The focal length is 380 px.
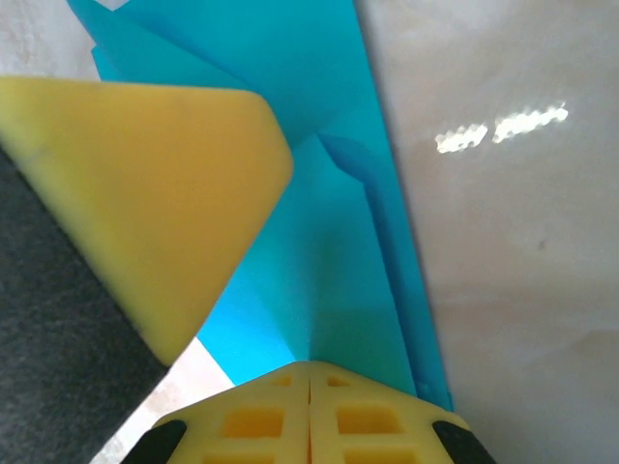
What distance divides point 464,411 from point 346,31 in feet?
0.244

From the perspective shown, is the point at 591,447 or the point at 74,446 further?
the point at 591,447

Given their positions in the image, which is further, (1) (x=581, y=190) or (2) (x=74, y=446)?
(1) (x=581, y=190)

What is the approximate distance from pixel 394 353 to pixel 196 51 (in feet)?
0.253

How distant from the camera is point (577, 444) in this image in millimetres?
63

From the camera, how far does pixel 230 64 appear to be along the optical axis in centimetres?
7.9

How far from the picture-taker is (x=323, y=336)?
0.290ft

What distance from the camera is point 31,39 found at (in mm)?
142

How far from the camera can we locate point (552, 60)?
5.0 centimetres

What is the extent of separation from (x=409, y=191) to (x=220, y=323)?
0.250 feet

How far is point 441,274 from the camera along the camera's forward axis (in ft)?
0.226

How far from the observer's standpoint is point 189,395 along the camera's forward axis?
15.5 centimetres

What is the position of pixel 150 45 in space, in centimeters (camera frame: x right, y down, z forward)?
(-3.8, -4.5, 8.9)

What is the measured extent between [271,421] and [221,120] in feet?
0.179

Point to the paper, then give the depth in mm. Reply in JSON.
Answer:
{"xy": [335, 251], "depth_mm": 78}

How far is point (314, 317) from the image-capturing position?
0.289ft

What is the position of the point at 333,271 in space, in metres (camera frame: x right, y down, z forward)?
(0.005, 0.007, 0.080)

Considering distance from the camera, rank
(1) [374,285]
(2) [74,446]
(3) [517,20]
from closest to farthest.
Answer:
(2) [74,446], (3) [517,20], (1) [374,285]
